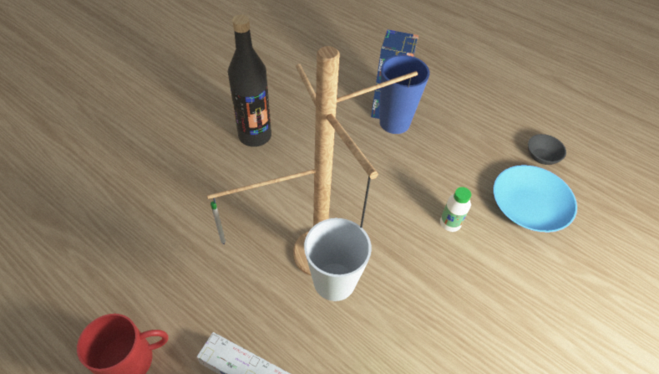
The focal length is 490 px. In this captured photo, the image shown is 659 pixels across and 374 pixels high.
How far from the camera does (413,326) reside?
862 mm

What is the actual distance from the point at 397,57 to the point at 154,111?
679 millimetres

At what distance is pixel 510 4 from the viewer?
1470 mm

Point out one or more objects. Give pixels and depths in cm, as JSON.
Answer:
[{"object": "bowl", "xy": [535, 198], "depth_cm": 103.5}, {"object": "cup", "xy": [400, 96], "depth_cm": 68.2}, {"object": "bottle", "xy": [249, 88], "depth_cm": 95.9}]

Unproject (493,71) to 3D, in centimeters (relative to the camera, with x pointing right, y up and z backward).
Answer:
(42.8, 30.1, -128.3)

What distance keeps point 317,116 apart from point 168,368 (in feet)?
1.620

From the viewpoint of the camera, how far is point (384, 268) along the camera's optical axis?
3.046ft

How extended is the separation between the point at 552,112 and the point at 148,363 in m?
1.044

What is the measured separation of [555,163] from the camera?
1075 millimetres

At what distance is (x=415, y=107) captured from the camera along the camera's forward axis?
71.5 cm

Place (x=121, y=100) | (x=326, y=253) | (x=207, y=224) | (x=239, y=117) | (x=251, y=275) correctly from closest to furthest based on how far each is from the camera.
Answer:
(x=326, y=253), (x=251, y=275), (x=207, y=224), (x=239, y=117), (x=121, y=100)

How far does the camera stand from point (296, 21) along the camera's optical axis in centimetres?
138.2

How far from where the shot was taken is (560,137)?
1.150 m

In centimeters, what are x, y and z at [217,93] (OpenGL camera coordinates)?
(-27.4, 22.9, -119.6)

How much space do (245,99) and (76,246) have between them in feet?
1.413

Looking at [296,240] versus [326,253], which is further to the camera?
[296,240]

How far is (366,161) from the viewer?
549 millimetres

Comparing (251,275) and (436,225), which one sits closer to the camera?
(251,275)
